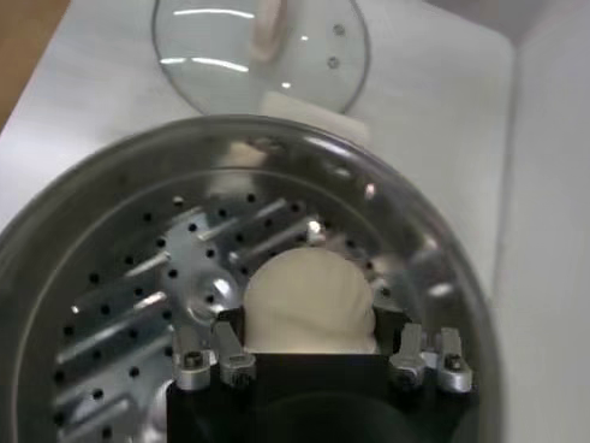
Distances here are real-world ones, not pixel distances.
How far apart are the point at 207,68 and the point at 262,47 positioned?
0.075 meters

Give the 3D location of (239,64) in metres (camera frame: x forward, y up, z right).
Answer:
(0.500, 0.196, -0.069)

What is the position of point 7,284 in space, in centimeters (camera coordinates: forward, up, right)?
(20.6, -3.3, -15.1)

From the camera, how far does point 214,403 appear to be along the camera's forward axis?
0.437ft

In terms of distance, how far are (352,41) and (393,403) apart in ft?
1.685

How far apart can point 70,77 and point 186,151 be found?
300 millimetres

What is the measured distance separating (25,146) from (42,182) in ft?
0.152

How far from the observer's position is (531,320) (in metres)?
0.434

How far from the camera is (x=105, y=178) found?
0.229m

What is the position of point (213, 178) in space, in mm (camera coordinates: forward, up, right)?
(298, 32, -61)

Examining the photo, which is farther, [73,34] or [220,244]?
[73,34]

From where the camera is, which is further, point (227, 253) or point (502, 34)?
point (502, 34)

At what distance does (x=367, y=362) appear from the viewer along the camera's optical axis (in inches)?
6.17

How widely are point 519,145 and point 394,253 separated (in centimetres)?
36.8

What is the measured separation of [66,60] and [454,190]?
1.645 feet

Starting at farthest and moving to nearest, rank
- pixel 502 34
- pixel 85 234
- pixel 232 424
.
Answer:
pixel 502 34 > pixel 85 234 > pixel 232 424

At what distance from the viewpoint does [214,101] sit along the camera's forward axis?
480 mm

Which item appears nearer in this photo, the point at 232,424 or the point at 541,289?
the point at 232,424

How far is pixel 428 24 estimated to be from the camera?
586 mm

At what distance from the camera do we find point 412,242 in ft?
0.860

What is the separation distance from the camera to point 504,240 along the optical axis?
514 millimetres

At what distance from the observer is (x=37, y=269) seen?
23.6cm

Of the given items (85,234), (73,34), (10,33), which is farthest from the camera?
(10,33)
